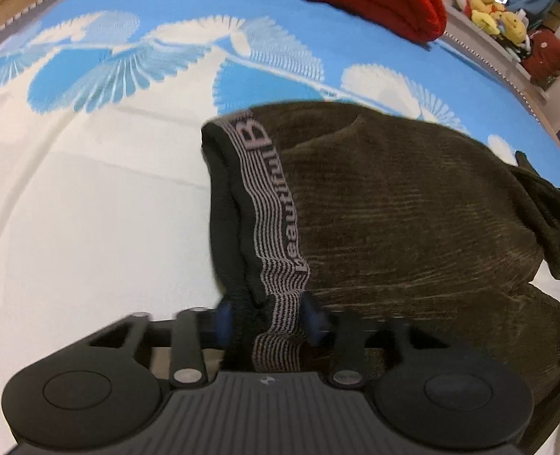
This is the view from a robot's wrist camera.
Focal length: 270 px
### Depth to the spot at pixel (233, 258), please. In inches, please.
The spot at pixel (233, 258) sits about 6.4 in away.

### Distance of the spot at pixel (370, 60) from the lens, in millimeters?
About 388 mm from the camera.

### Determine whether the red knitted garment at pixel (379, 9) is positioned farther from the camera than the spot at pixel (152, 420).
Yes

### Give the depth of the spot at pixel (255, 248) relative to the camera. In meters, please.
That's 0.159 m.

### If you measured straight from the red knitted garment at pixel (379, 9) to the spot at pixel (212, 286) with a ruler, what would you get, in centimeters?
It's about 73.2 cm.

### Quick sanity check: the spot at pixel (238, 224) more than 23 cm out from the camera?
No

